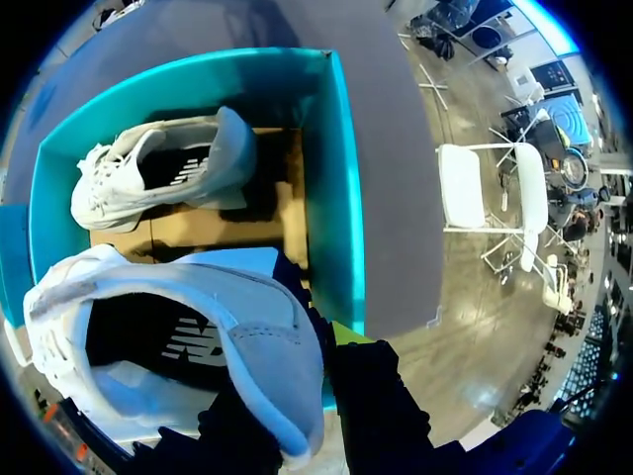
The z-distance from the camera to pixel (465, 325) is 56.3 in.
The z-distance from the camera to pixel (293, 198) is 9.9 in.
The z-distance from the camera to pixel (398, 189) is 11.5 in.
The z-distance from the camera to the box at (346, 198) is 5.1 in.
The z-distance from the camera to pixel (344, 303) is 5.9 in.
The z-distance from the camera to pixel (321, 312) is 8.6 in.
